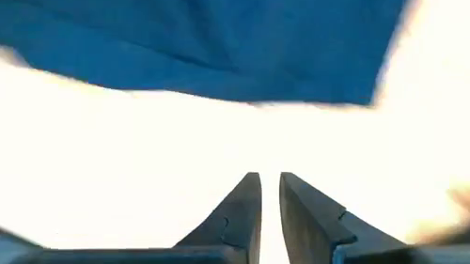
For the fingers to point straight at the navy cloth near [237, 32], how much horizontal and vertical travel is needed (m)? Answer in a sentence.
Move 0.013 m to the left and 0.050 m up.
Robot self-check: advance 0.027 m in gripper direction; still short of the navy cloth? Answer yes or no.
Yes.
